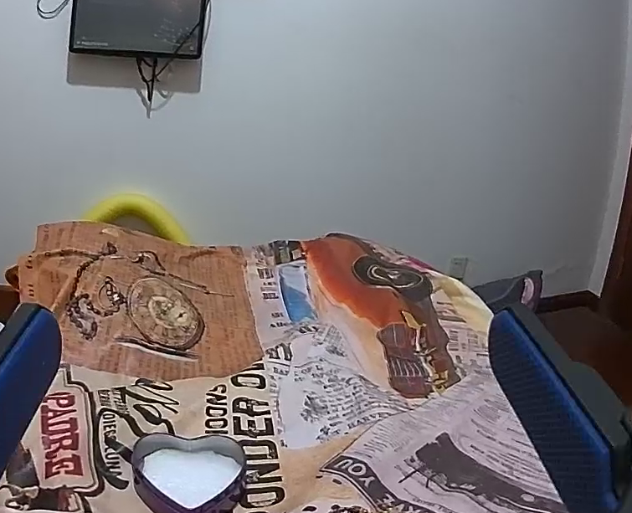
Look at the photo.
Looking at this photo, what's the depth of point x=265, y=393? No need to be exact. Reply in plain English. About 58 cm.
Looking at this photo, what's the depth of point x=227, y=11? No need to be exact. Reply in plain English. About 143 cm.
Looking at this photo, what's the depth of point x=372, y=392? No need to be exact. Reply in plain English. About 57 cm.
Looking at this photo, what's the depth of point x=491, y=114? No need to be exact. Reply in plain English. About 183 cm.
Looking at this photo, what's the depth of point x=218, y=63? No need to be exact. Reply in plain English. About 148 cm.
Looking at this photo, what's the depth of point x=411, y=274? No need to be exact. Reply in plain English. About 98 cm.
Give me the depth of point x=89, y=433. No need to be exact. Reply in plain English. About 45 cm.
